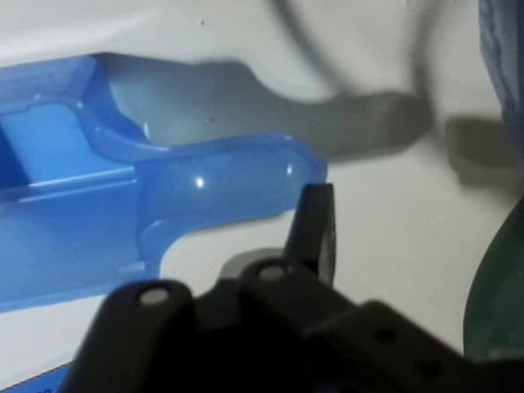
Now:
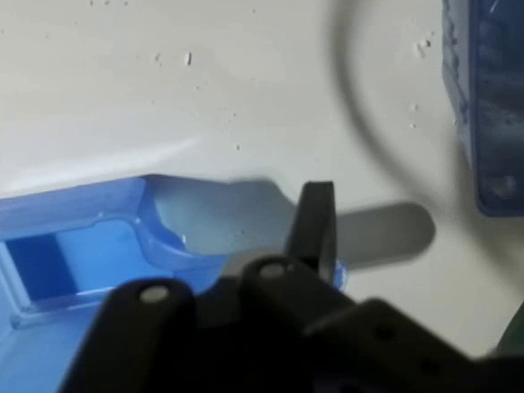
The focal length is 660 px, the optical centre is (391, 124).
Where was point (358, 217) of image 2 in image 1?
[343, 106]
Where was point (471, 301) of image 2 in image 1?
[464, 198]
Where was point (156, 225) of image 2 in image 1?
[109, 111]
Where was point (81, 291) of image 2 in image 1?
[34, 182]
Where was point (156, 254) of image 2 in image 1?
[106, 145]
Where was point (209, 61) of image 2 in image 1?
out of view
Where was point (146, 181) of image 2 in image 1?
[96, 61]
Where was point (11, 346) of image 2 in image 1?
out of view
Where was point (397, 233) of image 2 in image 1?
[385, 125]
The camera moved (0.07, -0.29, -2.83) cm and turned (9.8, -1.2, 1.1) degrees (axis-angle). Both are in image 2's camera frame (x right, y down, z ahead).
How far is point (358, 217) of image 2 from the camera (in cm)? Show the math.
Match in image 1: (343, 106)
Lens distortion: small
With the camera's turn undone = (343, 106) rotated by (-9.8, 1.2, -1.1) degrees = (357, 220)
Shift in y = 220 - 217 = 3 px, too small to triangulate
Depth by eye ≈ 24.2 cm
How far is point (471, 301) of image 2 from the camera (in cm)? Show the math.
Match in image 1: (464, 198)
Lens distortion: small
With the camera's turn undone = (464, 198) rotated by (-9.8, 1.2, -1.1) degrees = (483, 314)
Shift in y = 314 - 301 = 13 px
Pixels from centre = 314 - 124 = 190 px
Depth = (focal length × move down - pixels from centre × move ahead) / shift = (660 × (-0.29) - 190 × (-2.83)) / 13 = (-191.4 - (-537.7)) / 13 = 346.3 / 13 = 26.6 cm
